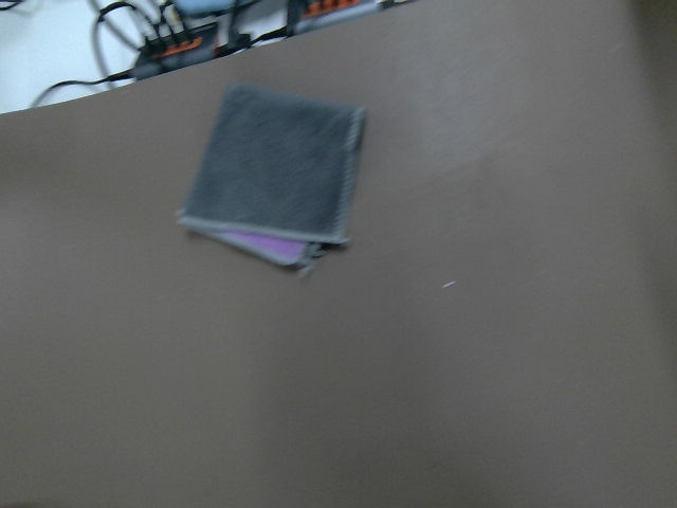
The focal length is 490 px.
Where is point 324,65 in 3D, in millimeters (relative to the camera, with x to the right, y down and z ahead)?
(-13, -154, 402)

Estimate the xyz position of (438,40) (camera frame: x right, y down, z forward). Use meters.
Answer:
(0.079, -0.170, 0.393)

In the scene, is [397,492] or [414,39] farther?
[414,39]

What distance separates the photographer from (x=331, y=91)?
0.396 meters

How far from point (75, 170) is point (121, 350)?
157 millimetres

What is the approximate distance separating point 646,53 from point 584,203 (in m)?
0.129

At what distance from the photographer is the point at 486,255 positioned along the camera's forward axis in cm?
35.6

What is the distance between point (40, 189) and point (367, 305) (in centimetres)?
29.1

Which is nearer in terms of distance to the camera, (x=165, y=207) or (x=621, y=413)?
(x=621, y=413)

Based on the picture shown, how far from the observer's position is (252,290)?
1.220 feet

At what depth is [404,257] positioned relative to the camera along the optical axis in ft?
1.193

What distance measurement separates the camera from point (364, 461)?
0.339 m

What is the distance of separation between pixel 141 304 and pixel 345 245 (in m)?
0.165

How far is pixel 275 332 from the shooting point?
1.193ft

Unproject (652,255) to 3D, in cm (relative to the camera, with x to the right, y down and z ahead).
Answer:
(21.9, 0.2, 34.2)

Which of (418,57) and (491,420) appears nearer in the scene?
(491,420)

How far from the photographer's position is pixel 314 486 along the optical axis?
340 millimetres

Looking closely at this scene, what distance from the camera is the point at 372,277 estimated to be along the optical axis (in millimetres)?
363

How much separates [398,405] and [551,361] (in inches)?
4.34

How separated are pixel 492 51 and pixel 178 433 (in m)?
0.377

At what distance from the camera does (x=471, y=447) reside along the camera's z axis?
1.093 feet
